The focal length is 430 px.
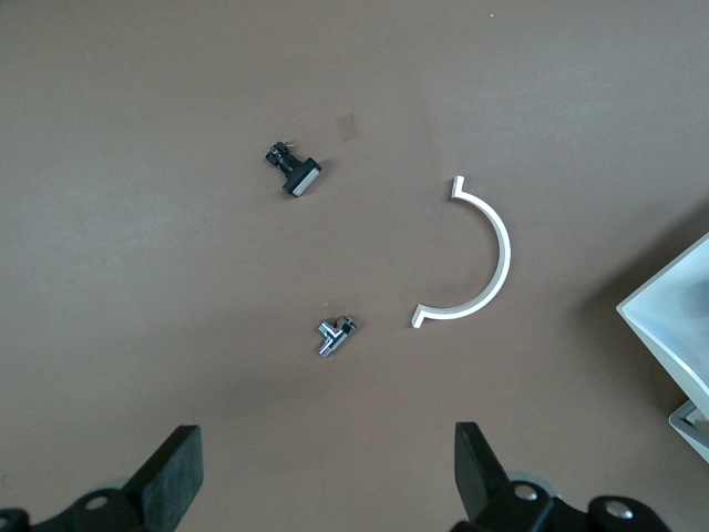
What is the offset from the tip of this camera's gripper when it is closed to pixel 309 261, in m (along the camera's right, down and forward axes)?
(-0.051, -0.075, 0.386)

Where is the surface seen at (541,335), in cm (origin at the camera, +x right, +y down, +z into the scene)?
(23.7, 8.3, 55.4)

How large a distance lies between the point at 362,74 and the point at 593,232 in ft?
1.132

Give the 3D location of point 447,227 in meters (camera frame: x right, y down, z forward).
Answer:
(0.112, -0.054, 0.538)

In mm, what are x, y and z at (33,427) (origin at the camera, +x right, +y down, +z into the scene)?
(-451, 218, 593)

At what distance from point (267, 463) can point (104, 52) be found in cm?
57.0

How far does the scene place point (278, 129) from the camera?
20.81 inches

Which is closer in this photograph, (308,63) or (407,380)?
(308,63)

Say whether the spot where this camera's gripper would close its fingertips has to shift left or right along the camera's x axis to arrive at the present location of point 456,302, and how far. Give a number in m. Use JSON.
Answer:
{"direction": "right", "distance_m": 0.137}

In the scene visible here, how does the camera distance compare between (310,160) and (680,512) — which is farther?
(680,512)

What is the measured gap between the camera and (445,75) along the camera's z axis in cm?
51.4

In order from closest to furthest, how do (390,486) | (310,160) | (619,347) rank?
(310,160), (619,347), (390,486)

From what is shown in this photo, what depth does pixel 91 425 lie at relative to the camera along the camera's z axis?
590mm

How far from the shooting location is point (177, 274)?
0.558m

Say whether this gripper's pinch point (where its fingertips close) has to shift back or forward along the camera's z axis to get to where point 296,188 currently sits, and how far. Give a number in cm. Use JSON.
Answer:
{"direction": "forward", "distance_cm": 34.9}

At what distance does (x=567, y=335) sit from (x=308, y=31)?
498mm

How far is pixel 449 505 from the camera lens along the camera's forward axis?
0.591m

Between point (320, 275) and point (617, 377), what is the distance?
411 mm

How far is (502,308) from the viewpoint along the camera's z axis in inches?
21.67

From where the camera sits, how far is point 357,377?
0.569m

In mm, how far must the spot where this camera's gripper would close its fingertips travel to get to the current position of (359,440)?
450

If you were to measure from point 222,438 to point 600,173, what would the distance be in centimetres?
60.1

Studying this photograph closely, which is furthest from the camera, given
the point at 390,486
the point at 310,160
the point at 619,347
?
the point at 390,486

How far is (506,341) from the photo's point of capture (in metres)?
0.556

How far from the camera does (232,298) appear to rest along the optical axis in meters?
0.560

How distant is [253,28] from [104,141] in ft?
0.766

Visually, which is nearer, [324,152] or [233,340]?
[324,152]
